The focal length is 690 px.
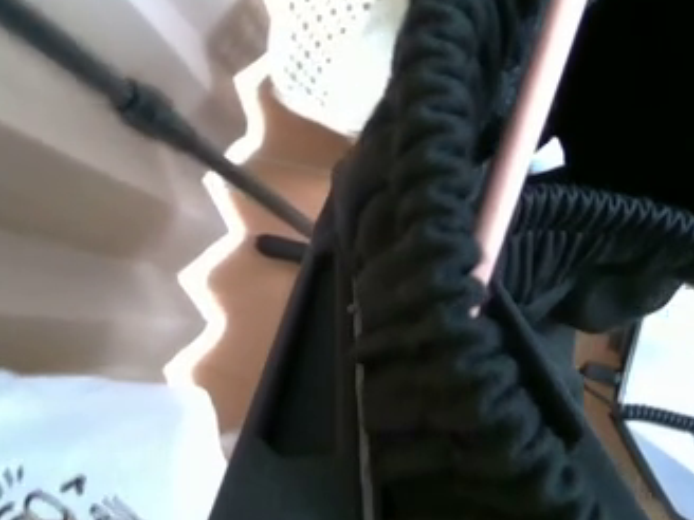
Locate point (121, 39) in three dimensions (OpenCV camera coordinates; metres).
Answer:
(-0.293, -0.288, 0.889)

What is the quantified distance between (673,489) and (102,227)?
2.710ft

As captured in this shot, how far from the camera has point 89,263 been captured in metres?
0.977

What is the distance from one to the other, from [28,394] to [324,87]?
0.723 meters

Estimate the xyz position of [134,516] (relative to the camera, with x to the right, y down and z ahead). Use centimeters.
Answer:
(-20.5, 24.7, 64.6)

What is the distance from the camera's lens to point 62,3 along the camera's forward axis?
78.0 cm

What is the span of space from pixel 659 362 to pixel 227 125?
818 mm

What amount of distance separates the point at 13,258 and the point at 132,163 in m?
0.219

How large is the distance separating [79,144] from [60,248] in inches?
6.96

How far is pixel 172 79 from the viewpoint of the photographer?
1.022m

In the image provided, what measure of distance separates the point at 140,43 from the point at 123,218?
24.4 cm

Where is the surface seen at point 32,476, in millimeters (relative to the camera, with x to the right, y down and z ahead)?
(-264, 182, 563)

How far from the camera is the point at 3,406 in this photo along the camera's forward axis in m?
0.583

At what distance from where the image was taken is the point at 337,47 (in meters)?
1.164

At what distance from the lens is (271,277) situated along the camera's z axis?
1293 millimetres

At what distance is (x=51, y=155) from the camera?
0.761 meters

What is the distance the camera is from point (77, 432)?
0.655 m

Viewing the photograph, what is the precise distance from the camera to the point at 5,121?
26.61 inches

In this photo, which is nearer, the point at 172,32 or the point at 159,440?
the point at 159,440
